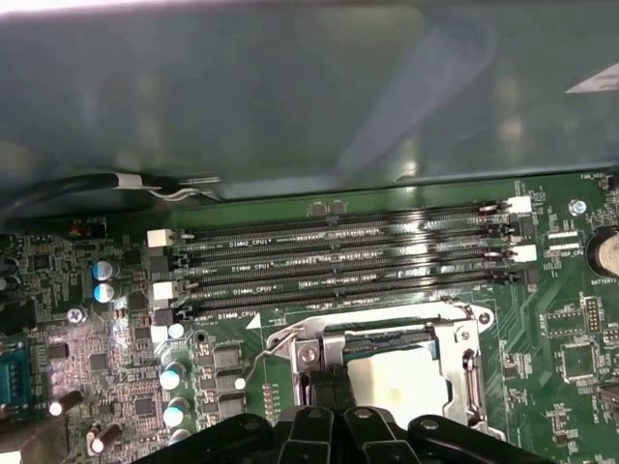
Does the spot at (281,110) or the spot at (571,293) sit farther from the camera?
spot at (571,293)
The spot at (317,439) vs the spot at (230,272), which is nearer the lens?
spot at (317,439)
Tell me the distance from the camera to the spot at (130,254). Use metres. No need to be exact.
0.16
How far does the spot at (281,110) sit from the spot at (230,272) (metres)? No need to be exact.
0.10
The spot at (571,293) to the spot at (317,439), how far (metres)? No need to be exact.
0.15
